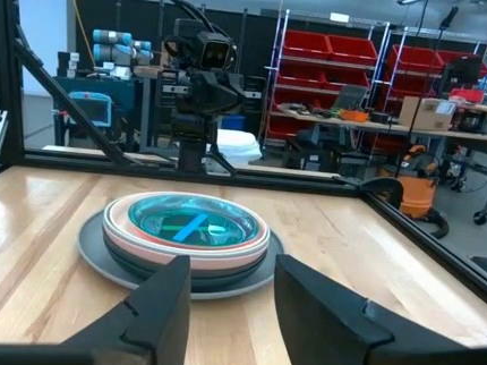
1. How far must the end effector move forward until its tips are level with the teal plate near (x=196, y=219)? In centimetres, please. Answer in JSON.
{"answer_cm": 34}
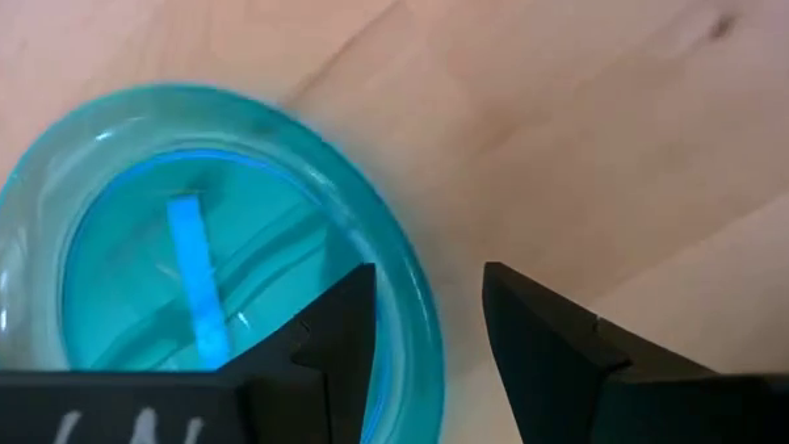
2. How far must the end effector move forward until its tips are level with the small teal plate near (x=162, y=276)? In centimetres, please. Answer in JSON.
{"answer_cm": 3}
